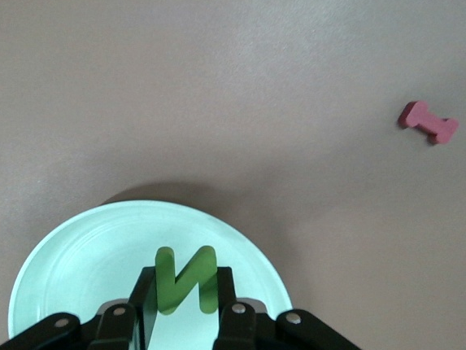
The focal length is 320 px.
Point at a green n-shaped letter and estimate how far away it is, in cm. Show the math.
Position in the image: (199, 272)
Edge pixels: (156, 281), (217, 279)
Span in the image = sqrt((217 - 156)^2 + (281 - 279)^2) = 61 px
True span ≈ 2.8 cm
Distance = focal length * true span / span in the image = 320 * 2.8 / 61 = 14.7 cm
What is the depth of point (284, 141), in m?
0.216
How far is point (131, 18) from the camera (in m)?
0.207
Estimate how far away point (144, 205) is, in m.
0.201
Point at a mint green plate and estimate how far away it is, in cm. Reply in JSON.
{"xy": [87, 264], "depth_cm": 23.1}
